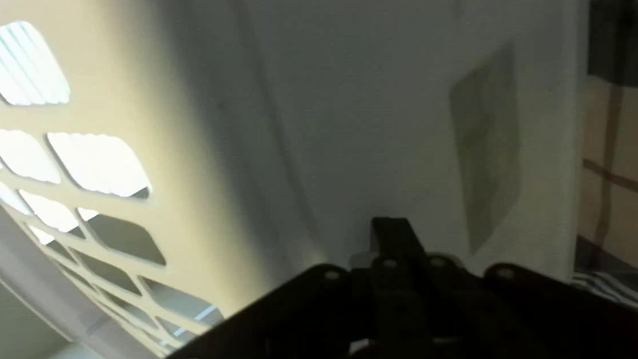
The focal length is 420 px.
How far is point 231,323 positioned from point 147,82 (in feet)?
0.222

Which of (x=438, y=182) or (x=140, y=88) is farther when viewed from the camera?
(x=438, y=182)

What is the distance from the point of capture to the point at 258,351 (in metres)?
0.091

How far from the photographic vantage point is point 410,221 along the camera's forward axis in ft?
0.599

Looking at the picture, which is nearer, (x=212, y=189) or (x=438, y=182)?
(x=212, y=189)

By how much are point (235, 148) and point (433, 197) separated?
0.323 feet

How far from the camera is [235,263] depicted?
0.466 feet

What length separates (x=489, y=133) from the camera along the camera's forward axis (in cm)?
19.9

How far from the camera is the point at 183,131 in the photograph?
0.121 m

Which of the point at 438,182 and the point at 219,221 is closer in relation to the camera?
the point at 219,221

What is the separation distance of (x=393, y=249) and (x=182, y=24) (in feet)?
0.304

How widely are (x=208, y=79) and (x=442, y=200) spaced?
120 mm

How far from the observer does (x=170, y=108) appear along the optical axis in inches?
4.63

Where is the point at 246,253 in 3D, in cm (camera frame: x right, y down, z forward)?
(-2.4, 2.5, 14.1)

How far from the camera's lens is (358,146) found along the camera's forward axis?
0.508ft

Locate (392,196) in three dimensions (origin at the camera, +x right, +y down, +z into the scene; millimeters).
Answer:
(30, 7, 172)

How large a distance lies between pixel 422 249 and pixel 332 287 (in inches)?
1.59

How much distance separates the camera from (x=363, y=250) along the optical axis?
6.69 inches

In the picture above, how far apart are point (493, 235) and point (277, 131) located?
14.5 cm

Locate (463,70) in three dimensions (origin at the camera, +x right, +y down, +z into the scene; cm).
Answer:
(6.1, -4.6, 17.7)

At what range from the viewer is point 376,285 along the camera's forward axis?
0.115 m
